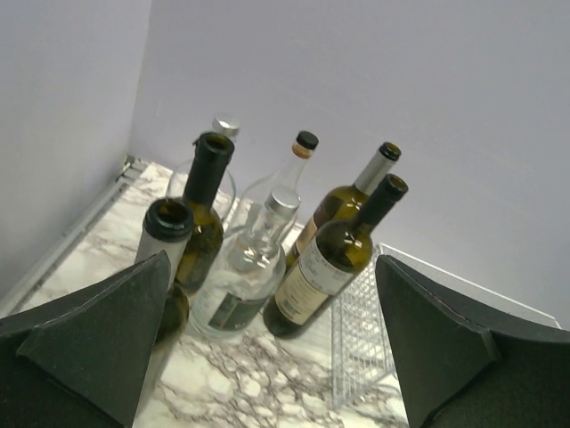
distance from camera to the surface at (36, 53)	31.2 centimetres
the surface at (462, 87) observed depth	53.2 centimetres
closest between the surface at (268, 315) and the surface at (123, 341)	the surface at (123, 341)
the surface at (456, 112) depth	55.6 centimetres
the surface at (162, 325) z distance from camera	26.1 centimetres
